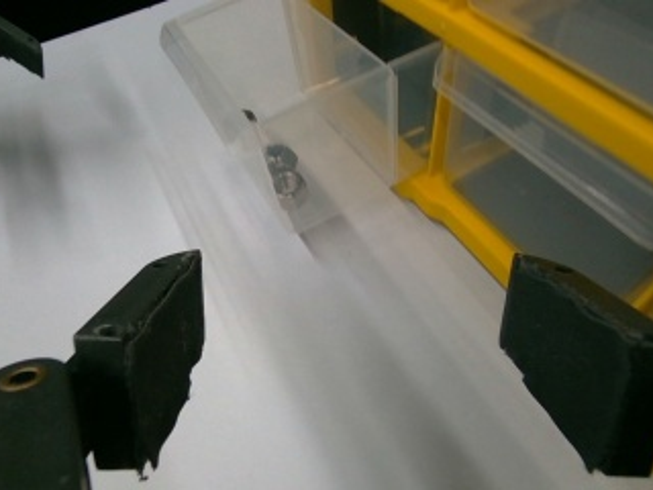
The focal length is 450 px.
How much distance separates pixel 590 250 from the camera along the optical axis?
0.613 ft

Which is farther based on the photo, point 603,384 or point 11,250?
point 11,250

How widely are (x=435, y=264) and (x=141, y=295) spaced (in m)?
0.202

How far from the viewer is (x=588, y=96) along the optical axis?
0.492 feet

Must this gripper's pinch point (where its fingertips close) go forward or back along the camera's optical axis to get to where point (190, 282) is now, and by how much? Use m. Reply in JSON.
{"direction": "back", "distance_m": 0.022}

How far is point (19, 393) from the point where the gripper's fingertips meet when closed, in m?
0.073

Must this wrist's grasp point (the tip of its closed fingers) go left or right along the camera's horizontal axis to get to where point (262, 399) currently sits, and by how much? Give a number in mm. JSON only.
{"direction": "left", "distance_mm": 37}

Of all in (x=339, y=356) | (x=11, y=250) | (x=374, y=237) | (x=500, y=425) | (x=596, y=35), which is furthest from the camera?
(x=11, y=250)

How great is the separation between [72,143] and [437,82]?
304 millimetres

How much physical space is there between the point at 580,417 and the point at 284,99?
28.2cm

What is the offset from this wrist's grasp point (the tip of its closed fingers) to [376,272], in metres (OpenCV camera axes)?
(0.024, 0.009, 0.144)

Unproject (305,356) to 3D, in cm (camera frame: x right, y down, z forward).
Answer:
(-1.1, 5.8, 23.0)

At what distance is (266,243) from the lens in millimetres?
276

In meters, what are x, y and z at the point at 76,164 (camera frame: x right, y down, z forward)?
(-0.199, -0.064, 0.343)

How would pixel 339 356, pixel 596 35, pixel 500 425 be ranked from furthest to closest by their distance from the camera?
pixel 339 356 > pixel 500 425 > pixel 596 35

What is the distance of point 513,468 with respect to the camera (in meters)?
0.191

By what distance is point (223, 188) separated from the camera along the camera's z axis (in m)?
0.308

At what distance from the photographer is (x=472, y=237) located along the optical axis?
242 mm

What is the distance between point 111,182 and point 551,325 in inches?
12.65

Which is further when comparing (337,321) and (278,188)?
(337,321)

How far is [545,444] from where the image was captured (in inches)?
7.72

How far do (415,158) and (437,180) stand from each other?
2.1 cm

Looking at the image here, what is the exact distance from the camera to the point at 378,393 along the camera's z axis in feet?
0.707

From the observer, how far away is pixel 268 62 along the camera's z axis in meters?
0.290

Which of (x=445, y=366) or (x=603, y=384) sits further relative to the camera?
(x=445, y=366)

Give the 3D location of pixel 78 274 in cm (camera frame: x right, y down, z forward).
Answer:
(-15.9, 1.9, 27.7)

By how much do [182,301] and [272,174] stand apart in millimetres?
128
